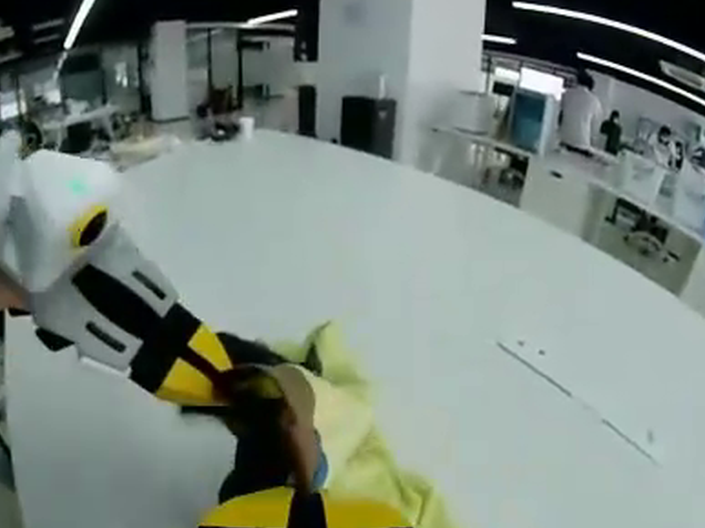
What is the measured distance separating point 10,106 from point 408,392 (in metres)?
6.673

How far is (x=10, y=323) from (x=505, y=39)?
22.543 ft

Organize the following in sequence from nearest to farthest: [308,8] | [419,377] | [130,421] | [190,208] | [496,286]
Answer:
[130,421], [419,377], [496,286], [190,208], [308,8]

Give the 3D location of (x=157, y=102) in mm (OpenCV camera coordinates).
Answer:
(-3024, -2743, 5330)

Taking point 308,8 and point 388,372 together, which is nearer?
point 388,372

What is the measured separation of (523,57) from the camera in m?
5.260

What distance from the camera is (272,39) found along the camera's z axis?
5.634 m

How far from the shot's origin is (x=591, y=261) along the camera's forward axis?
0.783 meters

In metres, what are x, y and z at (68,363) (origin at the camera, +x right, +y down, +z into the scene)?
(-0.344, 0.111, 0.367)

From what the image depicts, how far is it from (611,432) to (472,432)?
0.193m

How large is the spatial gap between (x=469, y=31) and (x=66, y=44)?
597.8 cm

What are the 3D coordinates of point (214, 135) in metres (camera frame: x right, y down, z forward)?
(-0.567, -0.563, 1.510)

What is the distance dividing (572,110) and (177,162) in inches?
152.84

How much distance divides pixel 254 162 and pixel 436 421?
3.429ft

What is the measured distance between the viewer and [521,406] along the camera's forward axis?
1.269 feet

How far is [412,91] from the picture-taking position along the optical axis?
2650 mm

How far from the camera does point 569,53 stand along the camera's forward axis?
471.8 centimetres

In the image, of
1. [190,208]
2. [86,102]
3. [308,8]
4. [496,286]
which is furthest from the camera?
[86,102]

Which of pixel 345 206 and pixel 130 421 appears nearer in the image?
pixel 130 421

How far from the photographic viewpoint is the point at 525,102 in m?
2.071

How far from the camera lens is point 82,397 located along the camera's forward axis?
1.071ft

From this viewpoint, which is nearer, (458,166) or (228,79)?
(458,166)

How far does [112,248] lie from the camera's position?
205 mm
